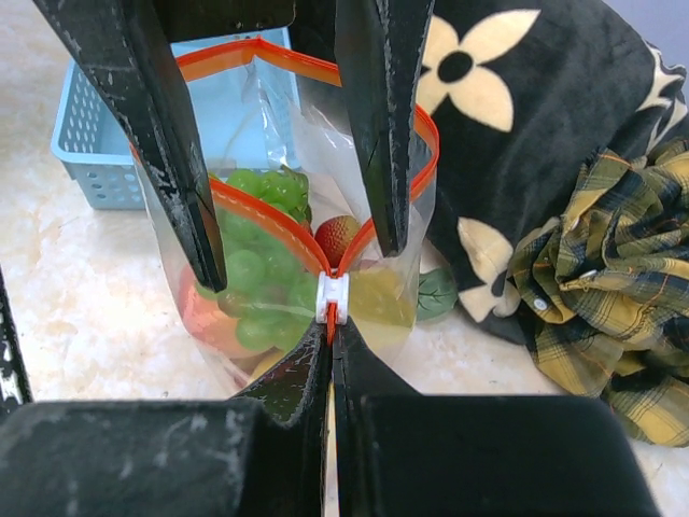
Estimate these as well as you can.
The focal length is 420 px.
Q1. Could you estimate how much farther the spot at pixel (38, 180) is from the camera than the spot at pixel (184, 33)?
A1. 0.280 m

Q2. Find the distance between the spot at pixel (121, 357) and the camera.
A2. 0.343 m

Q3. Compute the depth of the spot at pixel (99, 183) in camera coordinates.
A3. 0.365 m

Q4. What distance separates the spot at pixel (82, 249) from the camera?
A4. 0.382 m

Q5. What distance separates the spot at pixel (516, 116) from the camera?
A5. 0.383 m

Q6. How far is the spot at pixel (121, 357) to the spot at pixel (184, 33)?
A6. 0.295 m

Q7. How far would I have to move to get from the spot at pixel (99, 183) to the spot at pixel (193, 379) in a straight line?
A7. 0.189 m

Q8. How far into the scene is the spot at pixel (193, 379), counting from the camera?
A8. 0.347 m

